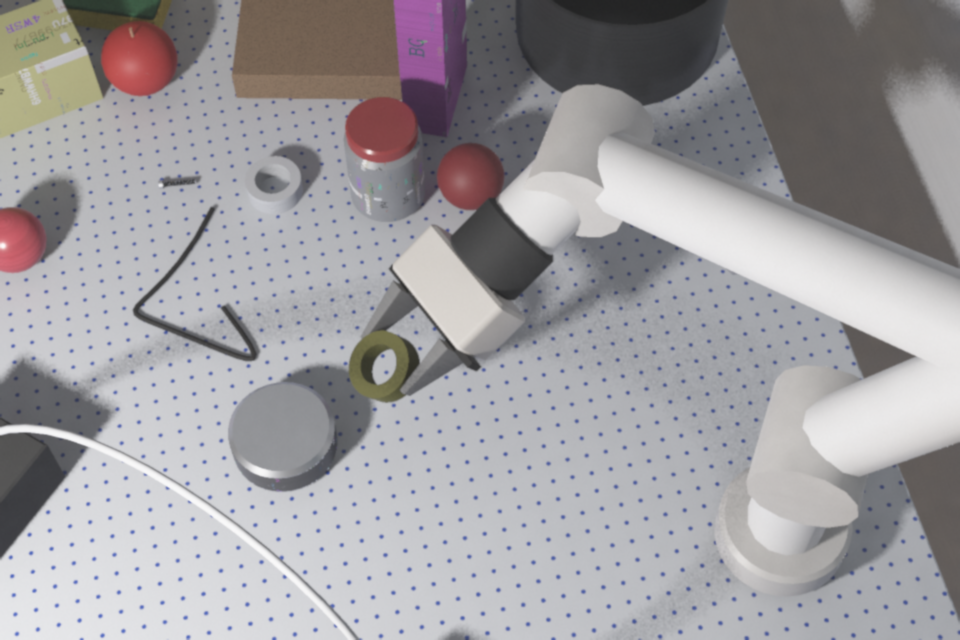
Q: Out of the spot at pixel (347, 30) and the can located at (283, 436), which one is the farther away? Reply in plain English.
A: The spot at pixel (347, 30) is further.
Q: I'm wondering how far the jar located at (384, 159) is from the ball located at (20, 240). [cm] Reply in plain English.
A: 31 cm
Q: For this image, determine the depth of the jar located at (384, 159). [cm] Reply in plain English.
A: It's about 130 cm away.
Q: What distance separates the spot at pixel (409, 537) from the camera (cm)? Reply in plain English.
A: The depth is 123 cm.
